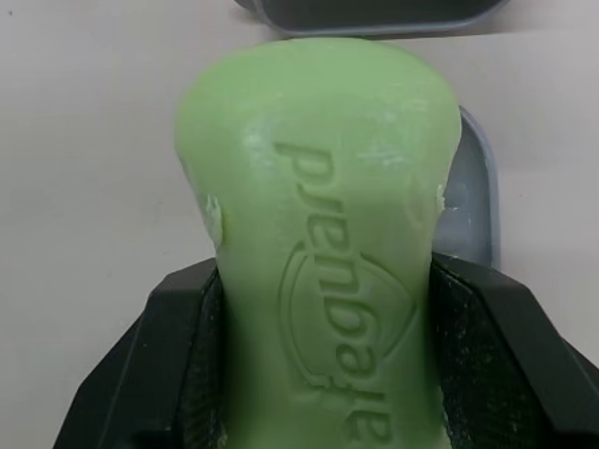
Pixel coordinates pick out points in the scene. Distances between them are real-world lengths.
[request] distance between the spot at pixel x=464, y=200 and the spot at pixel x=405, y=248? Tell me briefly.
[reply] Looks like 0.041 m.
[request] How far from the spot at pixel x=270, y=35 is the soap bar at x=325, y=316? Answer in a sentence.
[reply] I'd say 0.090 m.
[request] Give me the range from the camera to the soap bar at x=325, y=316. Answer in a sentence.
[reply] It's roughly 0.078 m from the lens.
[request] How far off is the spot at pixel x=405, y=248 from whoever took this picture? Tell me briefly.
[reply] Estimated at 0.080 m.
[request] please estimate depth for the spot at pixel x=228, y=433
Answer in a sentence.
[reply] It's about 0.081 m away.
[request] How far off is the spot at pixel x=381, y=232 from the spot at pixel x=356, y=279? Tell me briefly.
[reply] Approximately 0.008 m.
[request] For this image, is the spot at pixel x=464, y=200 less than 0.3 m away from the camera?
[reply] Yes.
